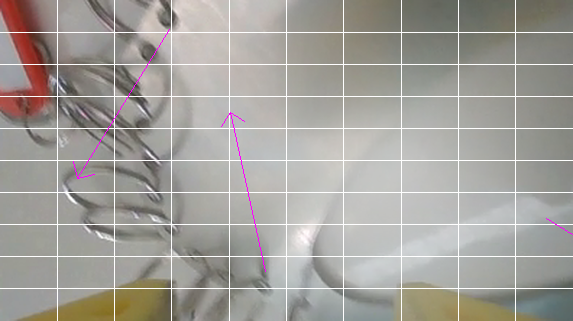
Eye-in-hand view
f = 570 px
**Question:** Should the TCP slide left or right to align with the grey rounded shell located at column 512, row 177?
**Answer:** right

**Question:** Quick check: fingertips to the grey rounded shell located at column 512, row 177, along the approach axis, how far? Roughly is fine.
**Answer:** 1in

